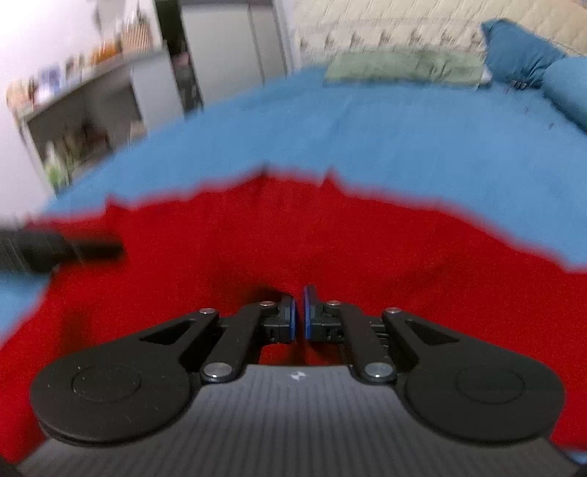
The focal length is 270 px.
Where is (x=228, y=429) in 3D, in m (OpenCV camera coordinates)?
(-0.013, 0.037, 0.040)

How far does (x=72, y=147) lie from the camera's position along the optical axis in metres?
0.87

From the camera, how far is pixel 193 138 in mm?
524

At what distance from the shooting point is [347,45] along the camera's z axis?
111.5 centimetres

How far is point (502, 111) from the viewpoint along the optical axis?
1.393 feet

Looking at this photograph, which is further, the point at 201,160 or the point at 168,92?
the point at 168,92

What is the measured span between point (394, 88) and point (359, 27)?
2.239 ft

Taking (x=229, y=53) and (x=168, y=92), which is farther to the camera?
(x=229, y=53)

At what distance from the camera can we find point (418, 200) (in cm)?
21.4

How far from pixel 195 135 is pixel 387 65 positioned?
0.66 metres

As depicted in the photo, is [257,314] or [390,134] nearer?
[257,314]

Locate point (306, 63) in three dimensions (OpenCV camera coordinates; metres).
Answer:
(0.052, -0.926, 1.305)

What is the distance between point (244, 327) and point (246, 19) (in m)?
1.63

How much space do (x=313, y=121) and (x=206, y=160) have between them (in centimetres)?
20.6

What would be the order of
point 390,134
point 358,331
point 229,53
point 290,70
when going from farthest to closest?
point 290,70 > point 229,53 > point 390,134 > point 358,331

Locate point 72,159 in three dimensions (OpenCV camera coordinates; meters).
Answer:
(-0.968, -0.307, 0.849)

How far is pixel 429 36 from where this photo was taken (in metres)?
0.86

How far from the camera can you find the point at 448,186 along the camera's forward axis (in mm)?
228

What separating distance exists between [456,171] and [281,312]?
0.25 meters

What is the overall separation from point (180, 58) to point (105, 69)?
0.43m

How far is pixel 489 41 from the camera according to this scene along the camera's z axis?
692 millimetres

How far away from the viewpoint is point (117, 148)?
0.98 meters

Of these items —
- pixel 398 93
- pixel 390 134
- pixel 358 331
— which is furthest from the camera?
pixel 398 93
